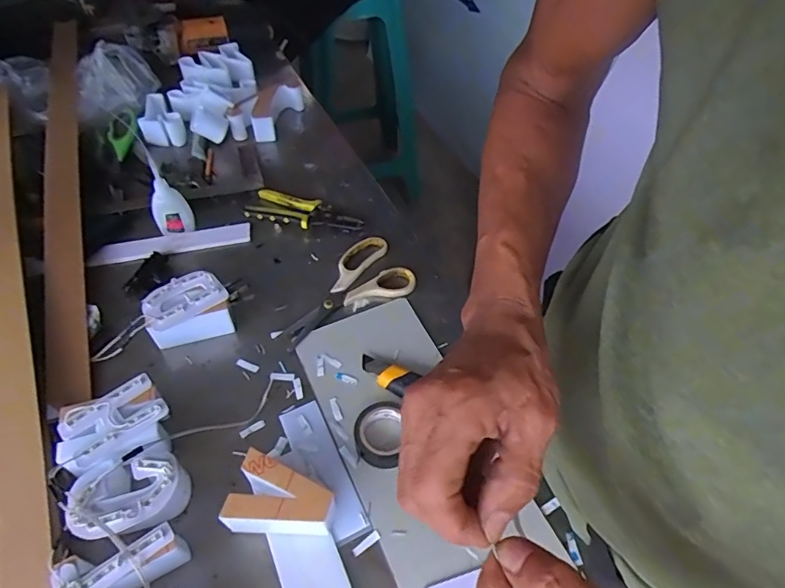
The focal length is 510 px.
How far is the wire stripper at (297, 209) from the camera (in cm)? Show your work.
Edge pixels: (246, 205), (361, 229)
Physical size ≈ 15.8 cm
Size in pixels = sqrt((361 - 246)^2 + (229 - 205)^2) = 117 px
Depth = focal length * physical size / size in pixels = 510 * 15.8 / 117 = 68.9 cm
